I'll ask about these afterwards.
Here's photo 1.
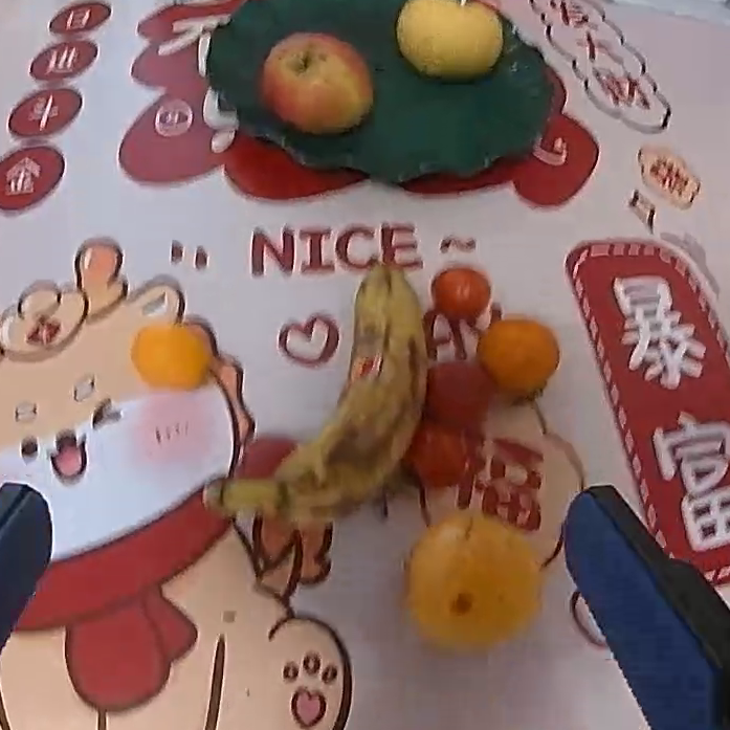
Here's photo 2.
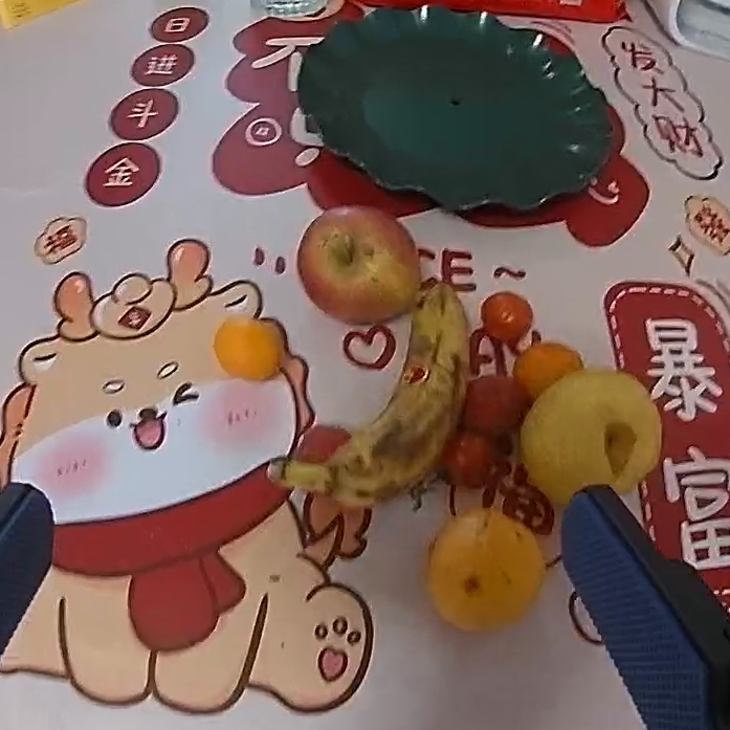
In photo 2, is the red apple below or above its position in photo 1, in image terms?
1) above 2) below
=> 2
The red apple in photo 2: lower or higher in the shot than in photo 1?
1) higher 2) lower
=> 2
